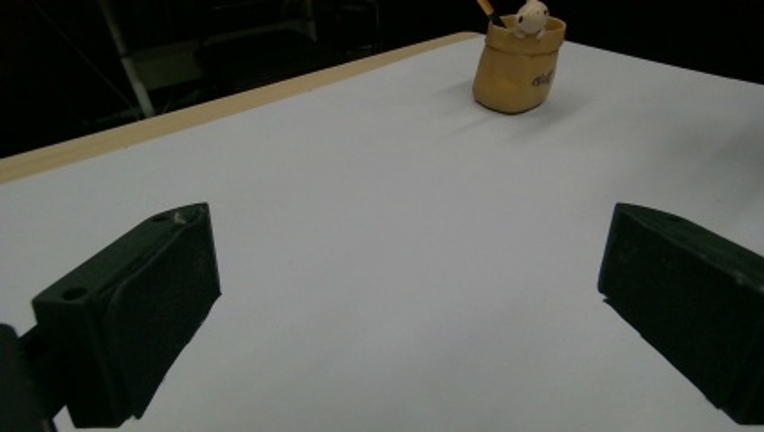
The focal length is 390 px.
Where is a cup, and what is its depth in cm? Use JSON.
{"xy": [518, 58], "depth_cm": 36.6}
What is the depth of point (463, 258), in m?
0.247
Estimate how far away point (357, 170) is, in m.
0.325
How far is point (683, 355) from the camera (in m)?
0.074
